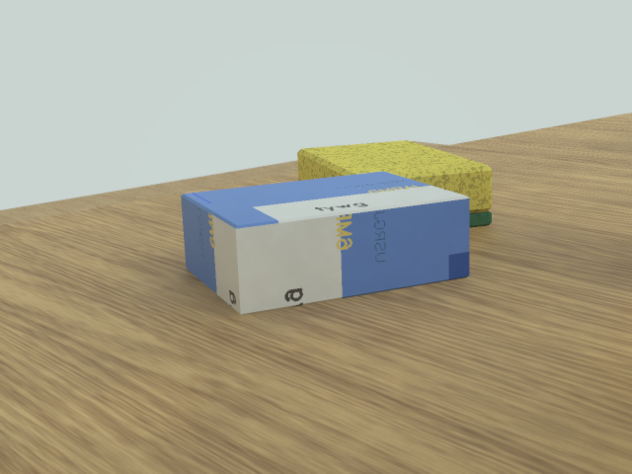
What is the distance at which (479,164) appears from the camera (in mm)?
399

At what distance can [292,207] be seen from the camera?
12.16 inches

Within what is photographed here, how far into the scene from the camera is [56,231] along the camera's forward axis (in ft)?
1.379

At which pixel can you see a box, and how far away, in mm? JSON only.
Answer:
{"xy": [324, 239], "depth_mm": 298}

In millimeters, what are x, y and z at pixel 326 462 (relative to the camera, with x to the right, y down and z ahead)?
(2, 48, 195)

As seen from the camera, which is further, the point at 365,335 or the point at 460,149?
the point at 460,149

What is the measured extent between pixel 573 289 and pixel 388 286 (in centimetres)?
6.1

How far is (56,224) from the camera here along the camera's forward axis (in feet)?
1.426

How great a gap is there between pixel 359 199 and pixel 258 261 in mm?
48

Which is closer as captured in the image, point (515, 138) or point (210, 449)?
point (210, 449)

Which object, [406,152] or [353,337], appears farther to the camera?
[406,152]

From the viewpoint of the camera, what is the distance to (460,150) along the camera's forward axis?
2.015ft

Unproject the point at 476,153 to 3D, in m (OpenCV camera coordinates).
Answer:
(0.105, -0.054, 0.599)

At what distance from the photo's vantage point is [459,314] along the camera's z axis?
286 millimetres

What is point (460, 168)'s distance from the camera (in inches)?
15.43

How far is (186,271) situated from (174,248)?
3.7cm

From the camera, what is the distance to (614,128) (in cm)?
69.2

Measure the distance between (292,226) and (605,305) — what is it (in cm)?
10.2
